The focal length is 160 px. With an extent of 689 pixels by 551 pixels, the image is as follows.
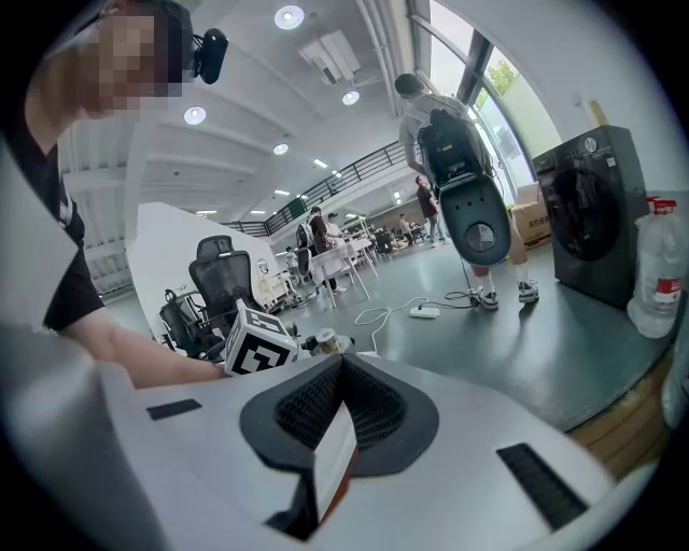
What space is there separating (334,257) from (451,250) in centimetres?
233.2

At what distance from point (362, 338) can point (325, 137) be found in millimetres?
7321

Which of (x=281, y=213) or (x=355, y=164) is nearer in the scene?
(x=355, y=164)

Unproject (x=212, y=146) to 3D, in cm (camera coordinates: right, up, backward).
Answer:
(-463.8, 451.7, -389.4)

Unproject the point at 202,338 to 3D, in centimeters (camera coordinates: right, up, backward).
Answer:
(-111.6, -51.5, -99.8)

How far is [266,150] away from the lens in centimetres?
536.3

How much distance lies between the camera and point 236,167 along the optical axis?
5363mm

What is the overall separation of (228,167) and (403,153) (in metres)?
6.856

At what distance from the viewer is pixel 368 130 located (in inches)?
190.05

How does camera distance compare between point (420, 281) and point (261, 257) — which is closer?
point (420, 281)

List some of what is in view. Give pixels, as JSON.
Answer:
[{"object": "bottle", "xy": [326, 344]}]

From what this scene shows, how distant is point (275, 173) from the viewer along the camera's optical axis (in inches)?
248.45

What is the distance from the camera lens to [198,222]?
3.375 m

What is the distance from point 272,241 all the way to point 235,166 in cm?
380.5

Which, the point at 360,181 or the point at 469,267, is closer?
the point at 469,267

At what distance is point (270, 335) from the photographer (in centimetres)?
16.3

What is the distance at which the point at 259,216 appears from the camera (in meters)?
7.493

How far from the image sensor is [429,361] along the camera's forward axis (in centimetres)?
73.5
